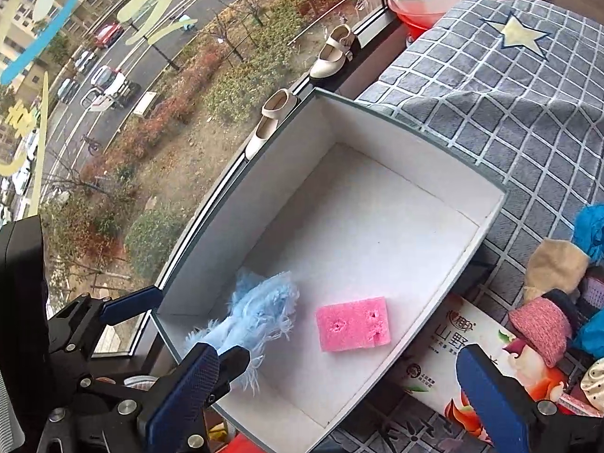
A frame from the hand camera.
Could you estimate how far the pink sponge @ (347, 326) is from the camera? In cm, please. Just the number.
27.2
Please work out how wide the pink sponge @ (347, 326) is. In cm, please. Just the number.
4.4
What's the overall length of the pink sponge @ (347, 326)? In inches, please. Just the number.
2.7
